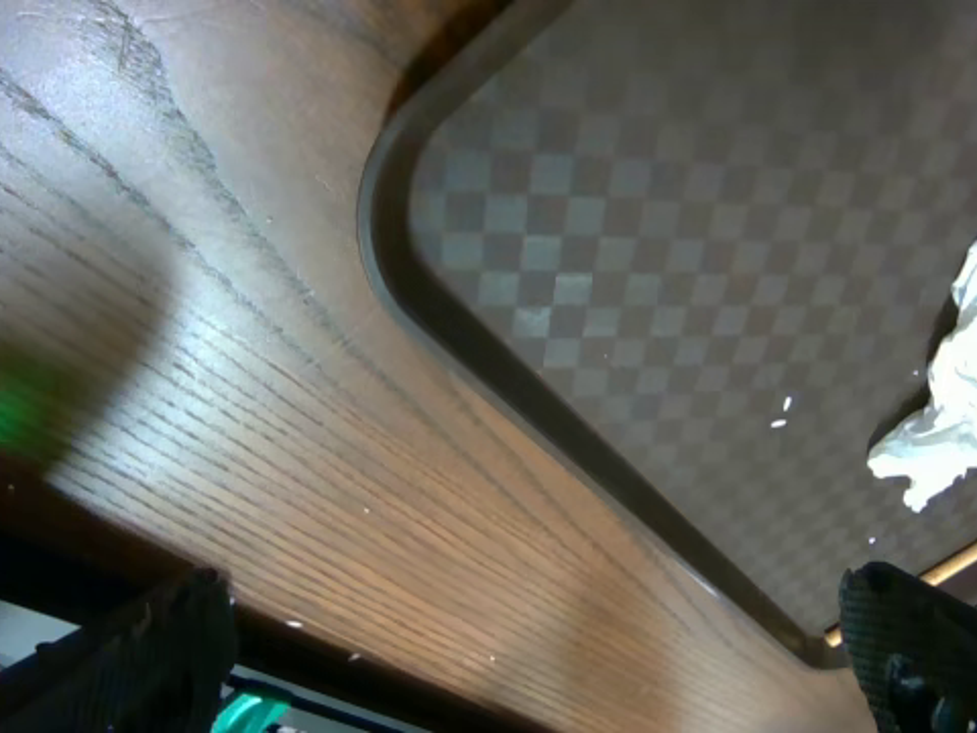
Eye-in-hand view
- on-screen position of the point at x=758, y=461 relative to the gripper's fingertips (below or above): above
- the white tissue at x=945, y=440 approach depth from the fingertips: 17.5 cm
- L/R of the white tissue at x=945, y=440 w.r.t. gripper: right
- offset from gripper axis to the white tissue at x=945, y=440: right by 18.3 cm and down by 8.4 cm
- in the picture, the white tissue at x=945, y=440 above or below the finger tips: above
